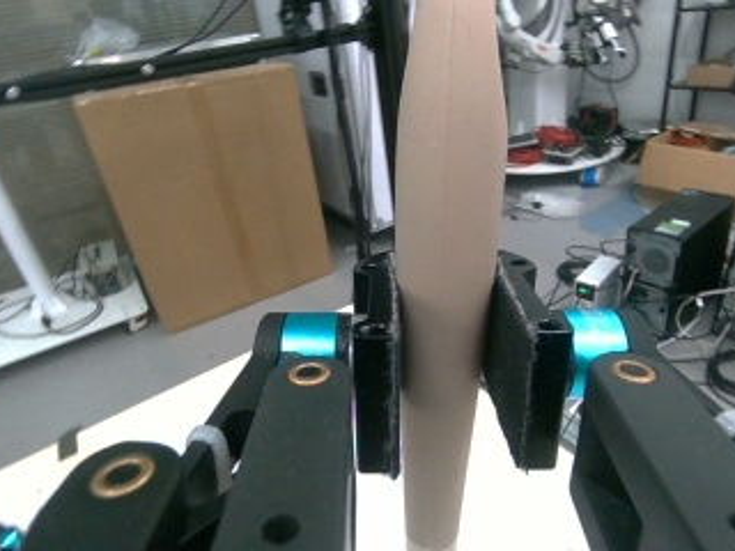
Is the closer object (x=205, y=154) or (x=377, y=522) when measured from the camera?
(x=377, y=522)

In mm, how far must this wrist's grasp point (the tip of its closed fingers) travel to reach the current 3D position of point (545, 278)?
1977

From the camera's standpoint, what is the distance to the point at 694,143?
2299 millimetres

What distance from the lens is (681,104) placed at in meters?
2.67

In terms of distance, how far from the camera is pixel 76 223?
234.6cm

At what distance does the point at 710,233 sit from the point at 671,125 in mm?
1612

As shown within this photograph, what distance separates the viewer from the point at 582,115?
2.91m

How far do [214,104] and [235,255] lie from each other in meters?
0.57

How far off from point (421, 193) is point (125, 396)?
1.86 m

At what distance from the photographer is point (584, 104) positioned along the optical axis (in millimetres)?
3022

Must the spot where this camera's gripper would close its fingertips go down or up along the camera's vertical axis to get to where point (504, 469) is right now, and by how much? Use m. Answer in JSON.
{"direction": "down", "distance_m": 0.185}

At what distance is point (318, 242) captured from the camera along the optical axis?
213.2cm

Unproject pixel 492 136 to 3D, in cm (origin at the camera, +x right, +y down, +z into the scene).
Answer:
(2.0, -2.3, 8.0)

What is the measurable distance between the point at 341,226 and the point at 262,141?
800 millimetres

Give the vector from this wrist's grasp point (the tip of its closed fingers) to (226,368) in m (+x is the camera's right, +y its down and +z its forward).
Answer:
(-0.213, 0.124, 0.602)

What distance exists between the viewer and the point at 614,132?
287.6cm

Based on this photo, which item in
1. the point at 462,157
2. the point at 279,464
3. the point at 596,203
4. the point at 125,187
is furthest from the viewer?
the point at 596,203

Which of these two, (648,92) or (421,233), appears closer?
(421,233)

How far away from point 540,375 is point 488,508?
43.1 cm

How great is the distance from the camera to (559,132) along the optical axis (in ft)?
8.86

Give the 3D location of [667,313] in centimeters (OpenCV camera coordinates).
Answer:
(92.5, 11.7, 149.4)

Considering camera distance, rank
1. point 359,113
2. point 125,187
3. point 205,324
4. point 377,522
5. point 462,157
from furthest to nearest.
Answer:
point 205,324 → point 125,187 → point 359,113 → point 377,522 → point 462,157

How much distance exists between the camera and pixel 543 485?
468 millimetres

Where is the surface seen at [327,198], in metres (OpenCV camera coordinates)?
(-0.195, -0.379, 2.468)

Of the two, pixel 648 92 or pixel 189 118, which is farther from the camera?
pixel 648 92

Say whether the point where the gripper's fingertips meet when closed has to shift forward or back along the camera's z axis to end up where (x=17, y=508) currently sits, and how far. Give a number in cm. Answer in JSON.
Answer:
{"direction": "forward", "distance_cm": 43.7}

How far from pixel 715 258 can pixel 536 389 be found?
5.862ft
